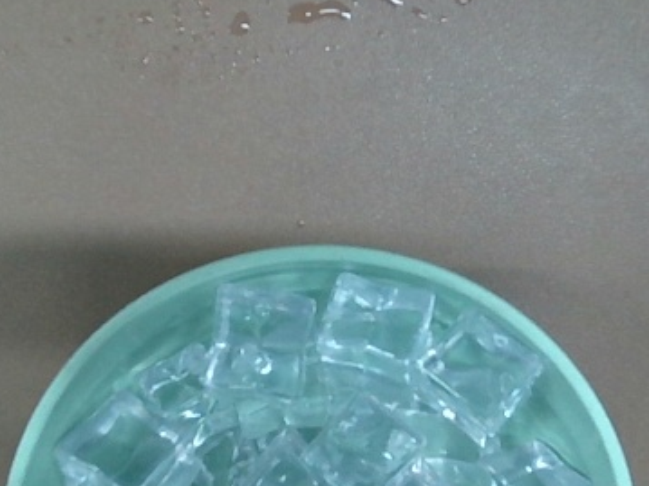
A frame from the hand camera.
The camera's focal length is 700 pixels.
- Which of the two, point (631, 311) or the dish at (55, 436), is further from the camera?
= point (631, 311)
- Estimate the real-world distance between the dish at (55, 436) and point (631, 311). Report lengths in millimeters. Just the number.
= 153
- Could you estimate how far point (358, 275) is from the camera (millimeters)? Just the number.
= 167
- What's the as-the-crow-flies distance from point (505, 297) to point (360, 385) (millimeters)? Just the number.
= 51
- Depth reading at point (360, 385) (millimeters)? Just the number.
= 173
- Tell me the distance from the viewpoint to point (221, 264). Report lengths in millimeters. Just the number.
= 169
